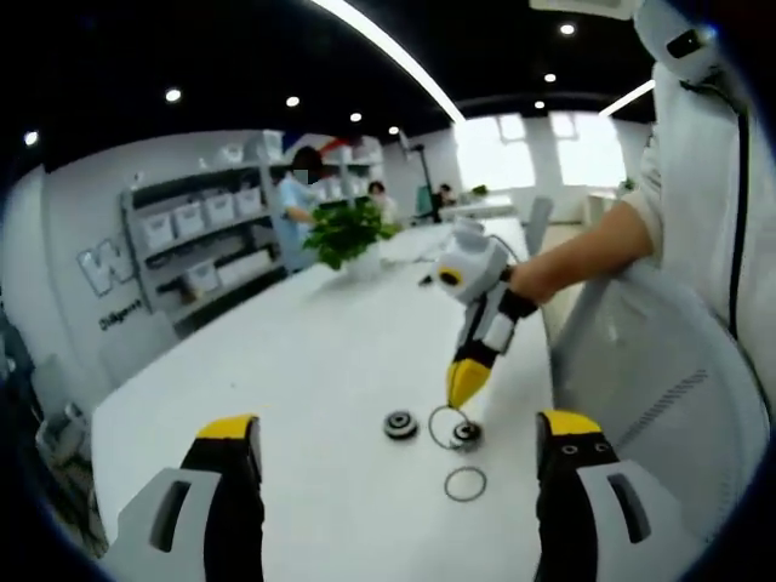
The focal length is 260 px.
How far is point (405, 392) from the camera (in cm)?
37.5
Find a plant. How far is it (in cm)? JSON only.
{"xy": [343, 233], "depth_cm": 86.2}
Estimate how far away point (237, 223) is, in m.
1.918
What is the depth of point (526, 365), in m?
0.360
